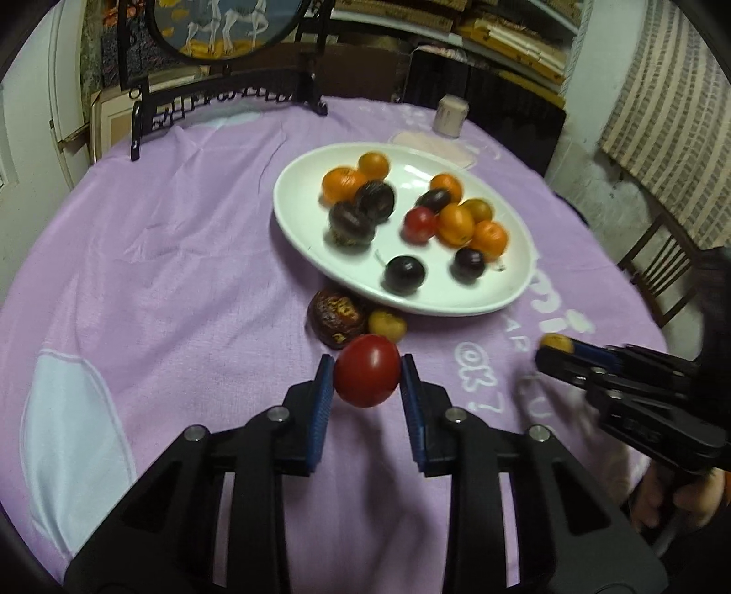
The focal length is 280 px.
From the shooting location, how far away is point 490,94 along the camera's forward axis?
1.000 m

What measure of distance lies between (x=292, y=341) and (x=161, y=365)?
0.300 feet

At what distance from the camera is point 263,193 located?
0.270 metres

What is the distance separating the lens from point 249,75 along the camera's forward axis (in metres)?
0.388

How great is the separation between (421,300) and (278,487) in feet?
0.574

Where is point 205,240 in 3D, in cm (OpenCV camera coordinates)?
(-13.9, -4.3, 21.4)

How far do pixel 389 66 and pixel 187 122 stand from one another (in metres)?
0.963

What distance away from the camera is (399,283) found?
19.7cm

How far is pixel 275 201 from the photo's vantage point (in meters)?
0.211

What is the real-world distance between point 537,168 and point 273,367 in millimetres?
1743

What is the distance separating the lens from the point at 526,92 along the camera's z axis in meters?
0.980

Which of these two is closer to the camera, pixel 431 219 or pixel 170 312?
pixel 170 312

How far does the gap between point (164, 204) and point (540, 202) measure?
54.4cm

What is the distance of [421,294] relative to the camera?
0.215 meters

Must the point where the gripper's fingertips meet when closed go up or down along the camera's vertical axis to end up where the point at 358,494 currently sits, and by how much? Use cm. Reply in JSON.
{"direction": "down", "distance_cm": 7.5}

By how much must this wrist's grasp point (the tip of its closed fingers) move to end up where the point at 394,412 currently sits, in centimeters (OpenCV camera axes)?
(1.8, 4.0, 2.8)

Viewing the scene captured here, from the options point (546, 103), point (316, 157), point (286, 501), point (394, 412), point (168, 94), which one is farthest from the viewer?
point (546, 103)

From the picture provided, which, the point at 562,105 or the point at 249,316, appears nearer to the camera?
the point at 249,316

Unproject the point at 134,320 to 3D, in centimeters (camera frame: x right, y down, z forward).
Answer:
(-16.8, 2.2, 15.2)

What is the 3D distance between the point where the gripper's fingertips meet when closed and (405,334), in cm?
7.4

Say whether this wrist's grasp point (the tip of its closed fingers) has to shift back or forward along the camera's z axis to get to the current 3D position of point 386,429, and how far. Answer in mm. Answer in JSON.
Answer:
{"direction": "forward", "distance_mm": 20}

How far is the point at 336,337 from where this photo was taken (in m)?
0.169

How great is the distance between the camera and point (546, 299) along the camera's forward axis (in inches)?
9.84

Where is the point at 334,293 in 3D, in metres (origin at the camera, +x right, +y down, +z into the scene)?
(-0.020, 0.002, 0.183)

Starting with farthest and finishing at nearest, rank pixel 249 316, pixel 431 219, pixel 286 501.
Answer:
pixel 431 219, pixel 249 316, pixel 286 501

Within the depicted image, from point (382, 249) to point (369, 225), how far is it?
3.1 centimetres

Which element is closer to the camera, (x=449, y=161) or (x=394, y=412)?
(x=394, y=412)
